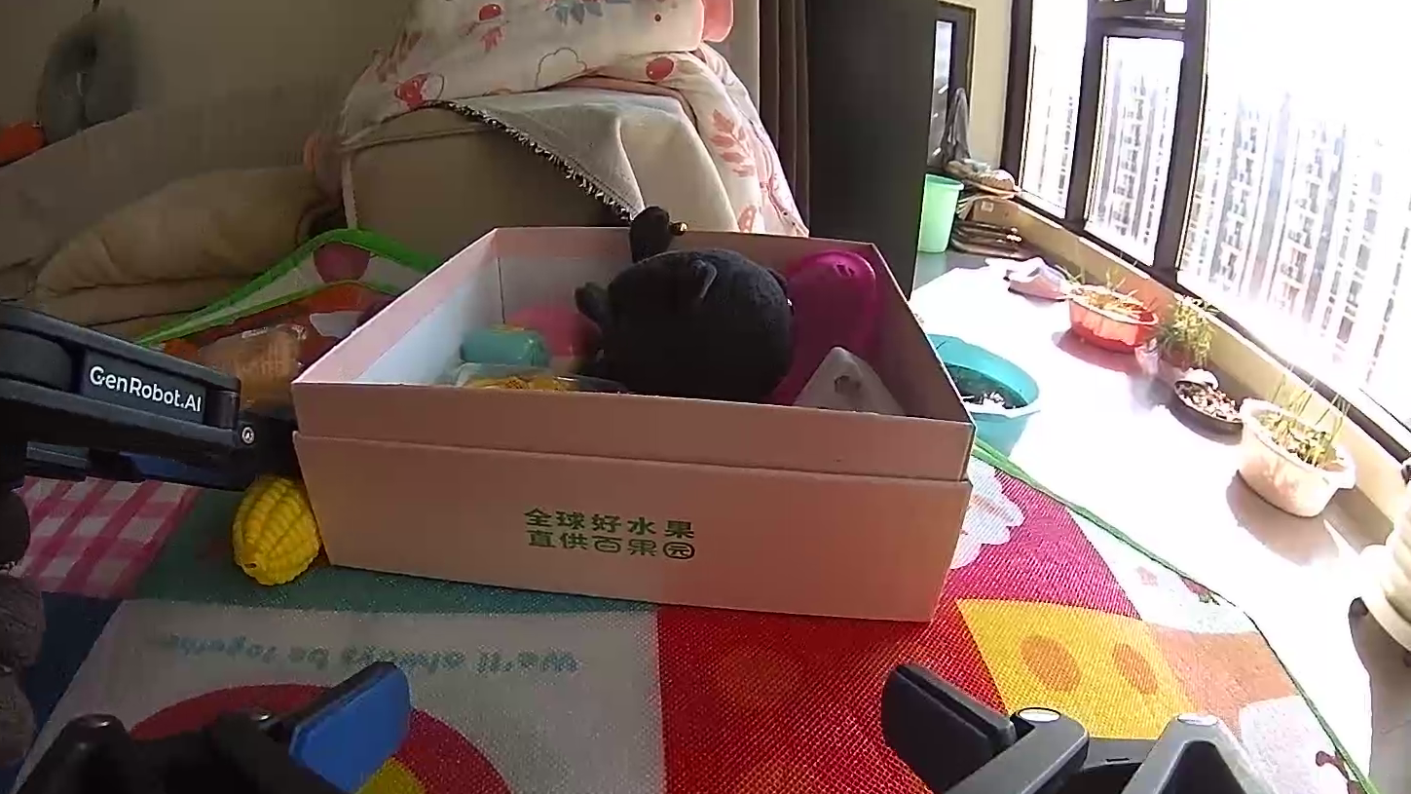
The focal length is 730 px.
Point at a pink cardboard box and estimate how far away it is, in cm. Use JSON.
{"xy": [667, 501], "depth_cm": 19.7}
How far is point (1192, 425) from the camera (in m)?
1.50
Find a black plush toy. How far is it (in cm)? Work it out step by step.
Pixel: (705, 321)
Edges: (610, 283), (782, 379)
Apparent size = sqrt((782 - 610)^2 + (379 - 283)^2) = 197 px
Physical size ≈ 8.2 cm
Distance = focal length * physical size / apparent size = 730 * 8.2 / 197 = 30.4 cm
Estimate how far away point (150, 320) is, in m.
0.68
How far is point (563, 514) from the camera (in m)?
0.20
